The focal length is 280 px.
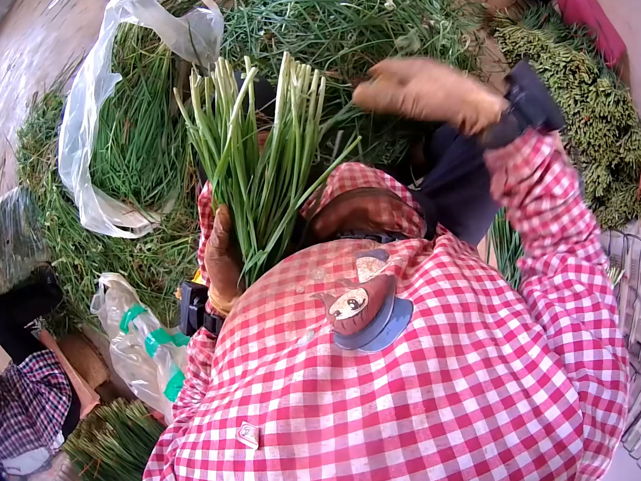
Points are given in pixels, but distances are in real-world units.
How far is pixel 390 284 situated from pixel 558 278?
0.154 m

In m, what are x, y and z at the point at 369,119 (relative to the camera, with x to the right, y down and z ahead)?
(0.090, -0.226, 0.475)

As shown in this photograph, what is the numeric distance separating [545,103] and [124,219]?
843 mm

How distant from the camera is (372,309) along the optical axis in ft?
0.620

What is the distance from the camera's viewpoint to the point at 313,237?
318 millimetres

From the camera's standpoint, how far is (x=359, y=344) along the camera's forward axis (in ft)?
0.556

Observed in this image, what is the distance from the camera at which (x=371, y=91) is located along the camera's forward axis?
0.730 feet

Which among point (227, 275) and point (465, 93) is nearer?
point (465, 93)

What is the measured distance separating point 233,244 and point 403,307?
194 mm

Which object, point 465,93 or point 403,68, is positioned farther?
point 403,68

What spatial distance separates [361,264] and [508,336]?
13.4 centimetres

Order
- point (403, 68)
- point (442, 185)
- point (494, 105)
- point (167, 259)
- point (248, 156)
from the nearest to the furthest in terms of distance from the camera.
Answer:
point (494, 105) < point (403, 68) < point (248, 156) < point (442, 185) < point (167, 259)

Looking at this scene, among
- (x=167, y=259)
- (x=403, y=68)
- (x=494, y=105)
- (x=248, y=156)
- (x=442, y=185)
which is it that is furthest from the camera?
(x=167, y=259)

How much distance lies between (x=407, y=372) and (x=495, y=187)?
20.9cm

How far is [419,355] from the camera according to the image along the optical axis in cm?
14.2

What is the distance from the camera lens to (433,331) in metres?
0.155

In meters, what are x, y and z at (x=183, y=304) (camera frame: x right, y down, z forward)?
(-0.183, 0.088, 0.329)

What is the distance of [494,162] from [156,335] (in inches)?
31.79

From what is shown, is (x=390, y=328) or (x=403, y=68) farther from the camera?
(x=403, y=68)

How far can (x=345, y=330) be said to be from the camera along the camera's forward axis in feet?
0.564

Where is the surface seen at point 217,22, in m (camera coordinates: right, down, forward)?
(-0.223, -0.439, 0.403)

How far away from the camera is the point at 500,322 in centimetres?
16.9

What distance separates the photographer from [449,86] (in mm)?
189
